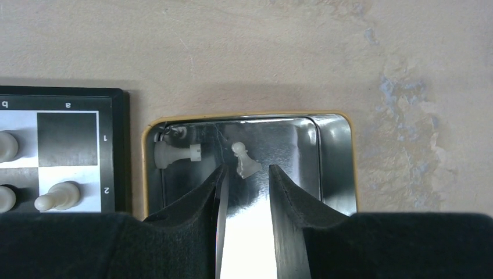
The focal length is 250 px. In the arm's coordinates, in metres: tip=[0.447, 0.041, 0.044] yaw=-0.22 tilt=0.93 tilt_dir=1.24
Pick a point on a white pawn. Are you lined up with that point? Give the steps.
White pawn: pixel (249, 165)
Where the gripper would land if lowered straight down: (243, 166)
Gap right in the image ≈ 0.004 m
Gap up in the image ≈ 0.001 m
Image right, in the arm's axes = (cos(yaw), sin(yaw)) = (cos(-0.22), sin(-0.22)) = (0.976, -0.218)
Image up, in the arm's axes = (-sin(yaw), cos(yaw)) = (0.218, 0.976)
Move = gap right × image right + gap up × image up = 0.004 × (0.976, -0.218) + 0.001 × (0.218, 0.976) = (0.004, 0.000) m
Target = tip + move = (0.447, 0.041) + (0.004, 0.000) = (0.451, 0.041) m
Distance to move = √(0.004² + 0.000²) = 0.004 m
Lined up (within 0.02 m)? 0.004 < 0.02, so yes
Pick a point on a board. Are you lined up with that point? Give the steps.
Board: pixel (67, 124)
Where the gripper would land if lowered straight down: (243, 166)
Gap right in the image ≈ -0.106 m
Gap up in the image ≈ 0.025 m
Image right, in the arm's axes = (cos(yaw), sin(yaw)) = (cos(-0.22), sin(-0.22)) = (0.976, -0.218)
Image up, in the arm's axes = (-sin(yaw), cos(yaw)) = (0.218, 0.976)
Move = gap right × image right + gap up × image up = -0.106 × (0.976, -0.218) + 0.025 × (0.218, 0.976) = (-0.098, 0.048) m
Target = tip + move = (0.447, 0.041) + (-0.098, 0.048) = (0.349, 0.089) m
Distance to move = √((-0.098)² + 0.048²) = 0.109 m
Lined up (within 0.02 m)? 0.109 ≥ 0.02, so no
